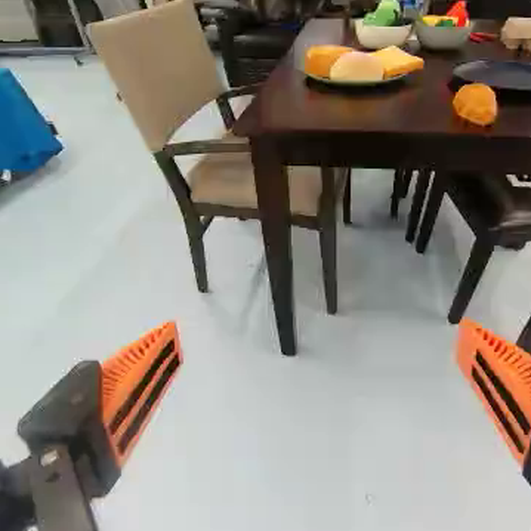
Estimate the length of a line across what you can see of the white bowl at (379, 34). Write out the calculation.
Actual size ~ 14.3 cm
Opposite edges: (357, 33), (409, 37)
Apparent size = sqrt((409 - 357)**2 + (37 - 33)**2) = 52 px
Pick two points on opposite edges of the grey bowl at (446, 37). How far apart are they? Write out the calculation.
Actual size ~ 14.1 cm
Opposite edges: (416, 33), (466, 41)
Apparent size = sqrt((466 - 416)**2 + (41 - 33)**2) = 51 px
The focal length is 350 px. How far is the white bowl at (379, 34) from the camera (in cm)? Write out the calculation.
Distance from the camera = focal length * actual size / apparent size = 350 * 14.3 / 52 = 96.2 cm
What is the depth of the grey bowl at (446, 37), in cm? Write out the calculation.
Distance from the camera = focal length * actual size / apparent size = 350 * 14.1 / 51 = 96.8 cm
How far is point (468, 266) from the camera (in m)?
1.034
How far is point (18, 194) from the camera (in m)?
1.834
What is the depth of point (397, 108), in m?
0.666
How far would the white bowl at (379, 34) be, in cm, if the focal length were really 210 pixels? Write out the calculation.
Distance from the camera = focal length * actual size / apparent size = 210 * 14.3 / 52 = 57.8 cm
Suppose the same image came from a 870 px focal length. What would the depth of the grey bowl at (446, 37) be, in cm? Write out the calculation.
Distance from the camera = focal length * actual size / apparent size = 870 * 14.1 / 51 = 240.5 cm
